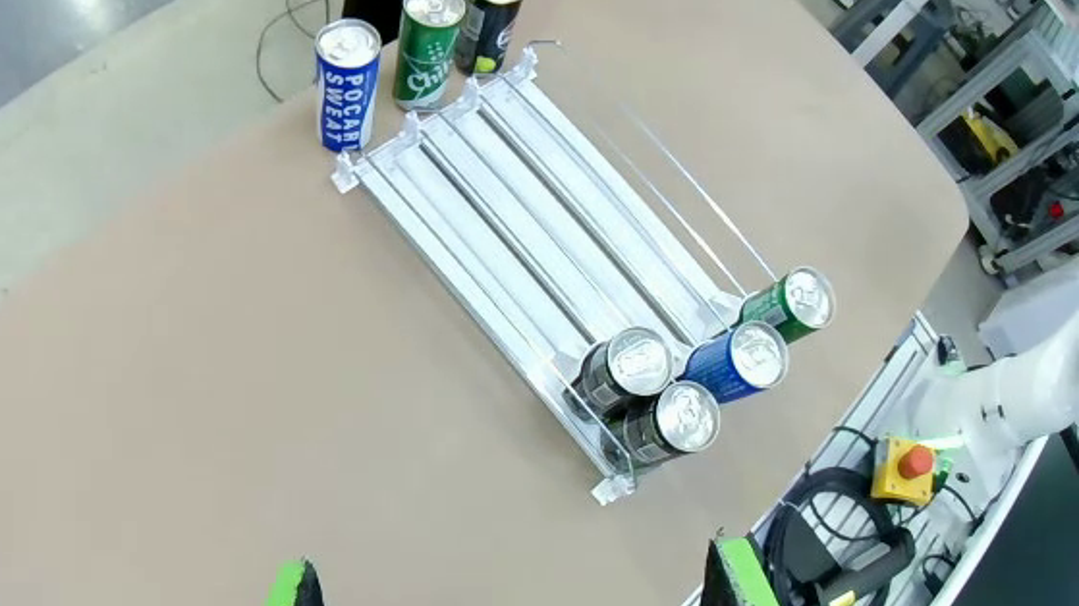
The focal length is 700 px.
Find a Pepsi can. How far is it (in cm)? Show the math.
Pixel: (742, 361)
Endpoints: (721, 336), (750, 393)
Span in the image = √((750 - 721)² + (393 - 336)²) = 64 px
True span ≈ 4.8 cm
Depth = focal length · true span / span in the image = 700 · 4.8 / 64 = 52.5 cm
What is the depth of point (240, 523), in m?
0.533
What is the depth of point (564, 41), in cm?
70.4
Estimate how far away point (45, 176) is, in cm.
145.5
